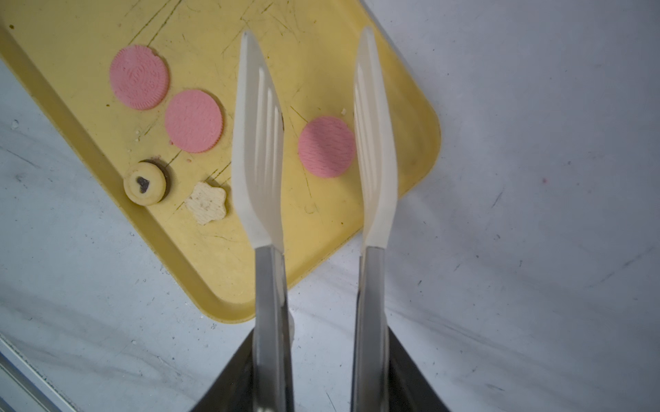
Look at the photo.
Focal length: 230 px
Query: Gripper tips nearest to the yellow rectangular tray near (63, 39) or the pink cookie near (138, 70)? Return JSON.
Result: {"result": "pink cookie"}
